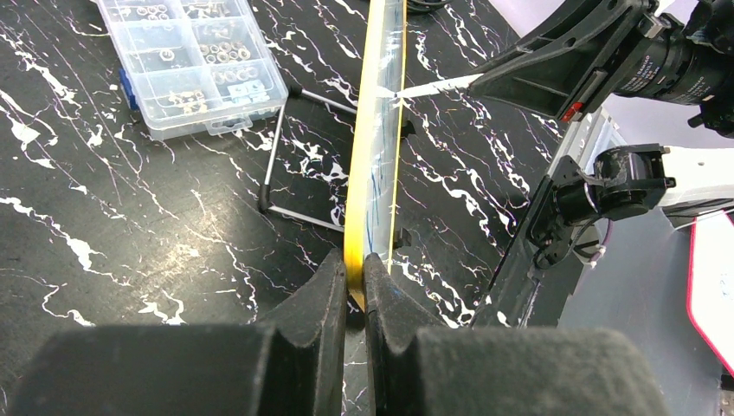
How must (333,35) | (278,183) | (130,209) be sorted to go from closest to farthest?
(130,209) → (278,183) → (333,35)

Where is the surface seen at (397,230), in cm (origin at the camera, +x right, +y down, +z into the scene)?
(4.4, 2.1, 44.0)

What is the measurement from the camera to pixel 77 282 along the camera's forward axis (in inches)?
11.44

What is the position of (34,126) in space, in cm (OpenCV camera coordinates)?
(-27.2, -7.1, 30.7)

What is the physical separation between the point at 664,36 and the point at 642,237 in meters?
0.526

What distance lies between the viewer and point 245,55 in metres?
0.360

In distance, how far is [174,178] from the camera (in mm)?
345

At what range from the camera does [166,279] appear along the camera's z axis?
1.048 feet

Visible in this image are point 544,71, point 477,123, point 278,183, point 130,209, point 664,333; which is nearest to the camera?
point 544,71

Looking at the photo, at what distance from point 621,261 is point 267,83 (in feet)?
2.081

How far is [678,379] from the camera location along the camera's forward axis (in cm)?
61.0

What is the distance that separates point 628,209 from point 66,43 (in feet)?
2.125

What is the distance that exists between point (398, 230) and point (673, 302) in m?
0.590

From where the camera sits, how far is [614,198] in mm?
480

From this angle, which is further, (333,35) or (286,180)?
(333,35)

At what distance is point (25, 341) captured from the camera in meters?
0.268

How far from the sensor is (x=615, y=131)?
751 millimetres

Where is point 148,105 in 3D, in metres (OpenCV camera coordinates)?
(-0.170, -0.085, 0.297)

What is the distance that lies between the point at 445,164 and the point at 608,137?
17.57 inches

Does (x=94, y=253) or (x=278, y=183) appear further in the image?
(x=278, y=183)

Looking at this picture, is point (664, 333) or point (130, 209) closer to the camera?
point (130, 209)

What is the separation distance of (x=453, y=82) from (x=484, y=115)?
10.96 inches

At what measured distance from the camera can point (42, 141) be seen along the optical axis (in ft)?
1.007
